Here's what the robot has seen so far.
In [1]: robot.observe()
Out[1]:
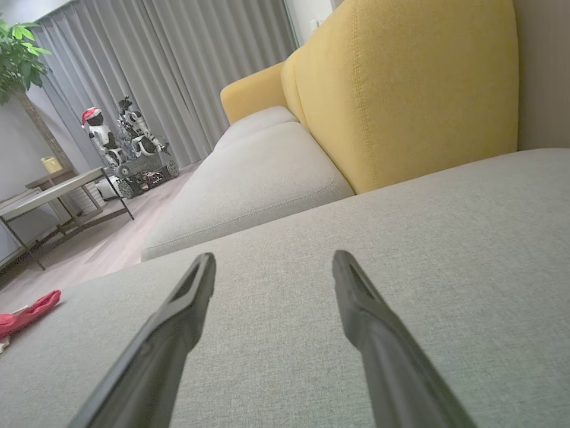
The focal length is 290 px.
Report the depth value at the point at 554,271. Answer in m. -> 0.23 m
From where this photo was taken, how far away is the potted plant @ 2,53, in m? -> 2.58 m
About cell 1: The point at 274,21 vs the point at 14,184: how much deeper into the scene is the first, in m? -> 0.73 m
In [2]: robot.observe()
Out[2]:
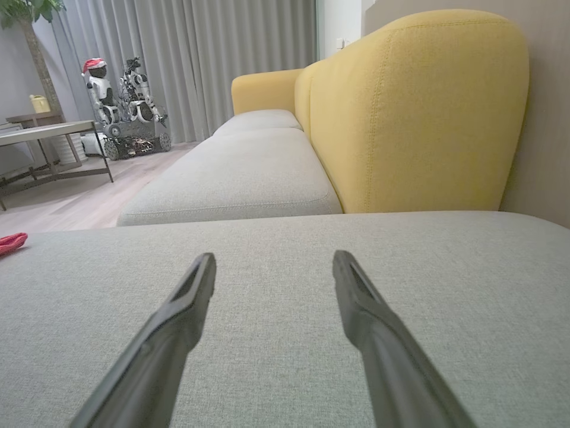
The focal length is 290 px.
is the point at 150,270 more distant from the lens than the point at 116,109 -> nope
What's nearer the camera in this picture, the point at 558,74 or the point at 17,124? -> the point at 558,74
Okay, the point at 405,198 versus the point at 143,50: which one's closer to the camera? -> the point at 405,198
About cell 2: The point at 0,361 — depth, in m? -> 0.24 m
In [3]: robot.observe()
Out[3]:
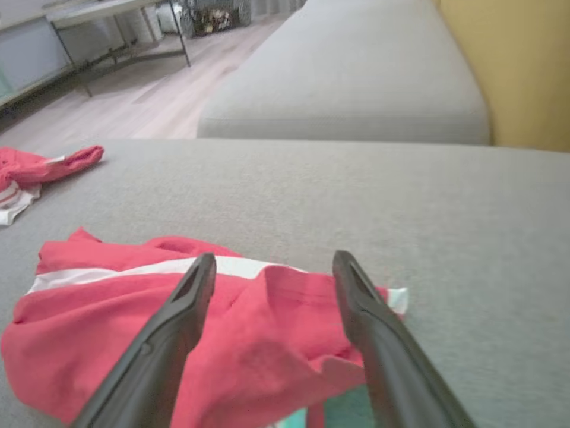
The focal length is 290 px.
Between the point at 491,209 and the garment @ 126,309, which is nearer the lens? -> the garment @ 126,309
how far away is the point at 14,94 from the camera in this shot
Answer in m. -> 1.79 m
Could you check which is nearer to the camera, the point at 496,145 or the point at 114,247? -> the point at 114,247
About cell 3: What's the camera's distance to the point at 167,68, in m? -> 2.24 m
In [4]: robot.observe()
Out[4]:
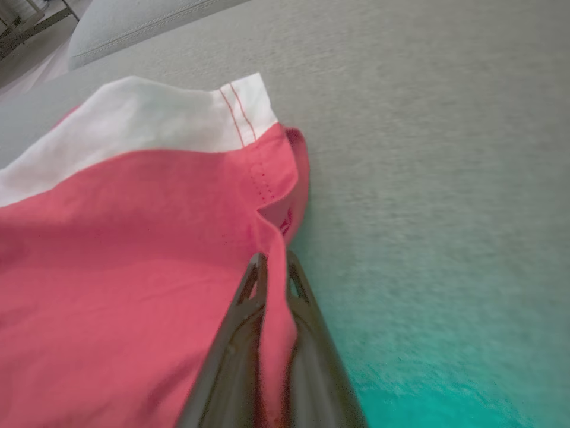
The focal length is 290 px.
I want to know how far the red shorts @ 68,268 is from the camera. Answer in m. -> 0.12 m
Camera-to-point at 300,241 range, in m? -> 0.11 m
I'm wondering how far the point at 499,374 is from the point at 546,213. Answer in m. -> 0.05 m
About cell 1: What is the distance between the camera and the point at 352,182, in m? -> 0.72 m
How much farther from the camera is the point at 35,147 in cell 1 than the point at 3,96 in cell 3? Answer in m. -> 1.36 m
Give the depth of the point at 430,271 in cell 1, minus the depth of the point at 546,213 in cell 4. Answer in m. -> 0.17 m
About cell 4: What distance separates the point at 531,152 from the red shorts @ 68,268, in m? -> 0.19 m
